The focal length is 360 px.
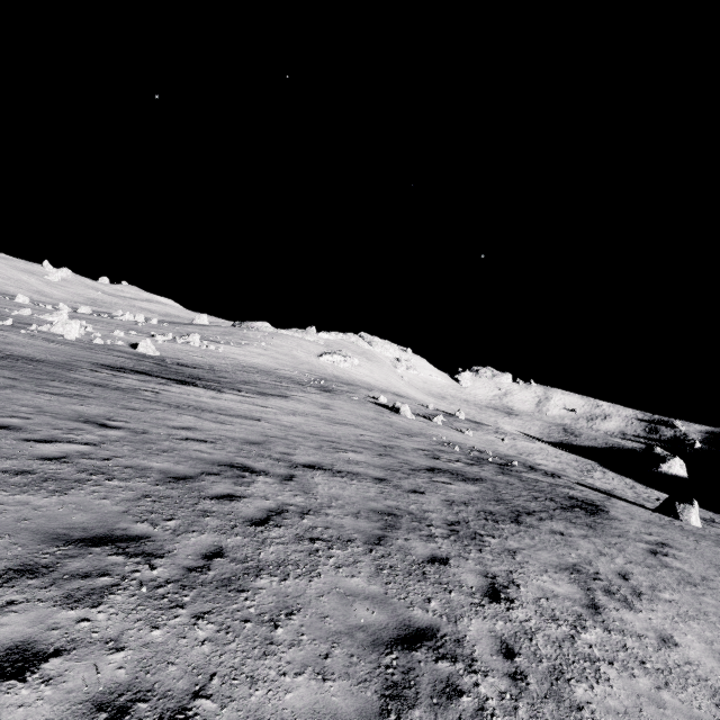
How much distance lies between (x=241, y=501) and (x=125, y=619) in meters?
3.36

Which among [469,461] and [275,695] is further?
[469,461]

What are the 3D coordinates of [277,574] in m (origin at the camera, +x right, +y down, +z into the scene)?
(-1.14, 2.96, 4.96)

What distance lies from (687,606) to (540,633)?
5.29 m

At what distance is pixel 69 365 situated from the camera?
16484mm

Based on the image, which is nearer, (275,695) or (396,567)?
(275,695)

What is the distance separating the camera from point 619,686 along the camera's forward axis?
15.4 feet

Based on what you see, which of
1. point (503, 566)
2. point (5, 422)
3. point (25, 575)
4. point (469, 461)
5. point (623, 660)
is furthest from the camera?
point (469, 461)

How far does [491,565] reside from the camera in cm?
706

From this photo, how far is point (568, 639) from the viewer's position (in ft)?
17.8

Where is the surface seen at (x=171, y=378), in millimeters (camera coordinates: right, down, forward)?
(-10788, 1063, 20609)

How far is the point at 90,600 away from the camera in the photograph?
3.73 meters

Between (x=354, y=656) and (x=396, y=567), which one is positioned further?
(x=396, y=567)

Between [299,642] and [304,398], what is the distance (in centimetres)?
2474

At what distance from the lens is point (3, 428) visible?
752 cm

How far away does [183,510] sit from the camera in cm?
604

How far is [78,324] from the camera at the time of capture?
29.1 meters

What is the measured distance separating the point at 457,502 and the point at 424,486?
1.16 metres

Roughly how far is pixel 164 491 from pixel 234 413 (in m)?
8.94

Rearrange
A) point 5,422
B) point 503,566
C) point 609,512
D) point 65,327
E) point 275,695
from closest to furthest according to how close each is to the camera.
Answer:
1. point 275,695
2. point 503,566
3. point 5,422
4. point 609,512
5. point 65,327

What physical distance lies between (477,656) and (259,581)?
2.87m

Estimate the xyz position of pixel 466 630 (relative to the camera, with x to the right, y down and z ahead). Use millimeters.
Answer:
(1432, 3643, 4848)

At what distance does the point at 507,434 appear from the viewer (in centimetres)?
4656
